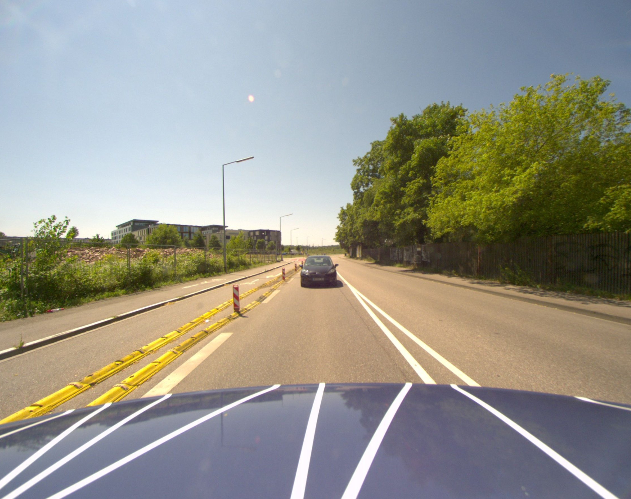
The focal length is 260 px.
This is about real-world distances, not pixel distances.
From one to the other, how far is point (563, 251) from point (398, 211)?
1114 centimetres

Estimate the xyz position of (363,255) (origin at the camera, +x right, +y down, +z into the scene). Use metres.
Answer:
(9.20, 1.22, 47.70)

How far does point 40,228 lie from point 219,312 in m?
6.52

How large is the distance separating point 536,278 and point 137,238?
74856 millimetres

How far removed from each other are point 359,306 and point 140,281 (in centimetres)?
967

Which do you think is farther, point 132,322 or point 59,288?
point 59,288

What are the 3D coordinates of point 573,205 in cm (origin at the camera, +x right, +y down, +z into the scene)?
(895, -153, 861)

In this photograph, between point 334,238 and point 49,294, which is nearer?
point 49,294

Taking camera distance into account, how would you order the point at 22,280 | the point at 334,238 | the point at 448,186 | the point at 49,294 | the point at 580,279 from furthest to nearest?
the point at 334,238 → the point at 448,186 → the point at 580,279 → the point at 49,294 → the point at 22,280

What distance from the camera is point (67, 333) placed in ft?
18.6

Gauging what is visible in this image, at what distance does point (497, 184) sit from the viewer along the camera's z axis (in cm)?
1076

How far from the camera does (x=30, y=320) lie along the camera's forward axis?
262 inches

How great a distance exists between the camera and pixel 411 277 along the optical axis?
16.4 metres

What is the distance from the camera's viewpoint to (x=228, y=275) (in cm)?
1938

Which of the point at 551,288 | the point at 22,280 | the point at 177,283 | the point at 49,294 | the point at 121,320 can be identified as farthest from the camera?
the point at 177,283

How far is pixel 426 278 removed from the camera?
15.1 metres

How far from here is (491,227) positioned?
35.8 feet

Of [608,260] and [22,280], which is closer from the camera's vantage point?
[22,280]

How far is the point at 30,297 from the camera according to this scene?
729 centimetres

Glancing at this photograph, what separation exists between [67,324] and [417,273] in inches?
709

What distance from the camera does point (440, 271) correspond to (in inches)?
656

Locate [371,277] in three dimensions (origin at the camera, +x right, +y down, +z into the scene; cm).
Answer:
(382, 190, 1705)

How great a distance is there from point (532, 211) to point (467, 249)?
5278 millimetres
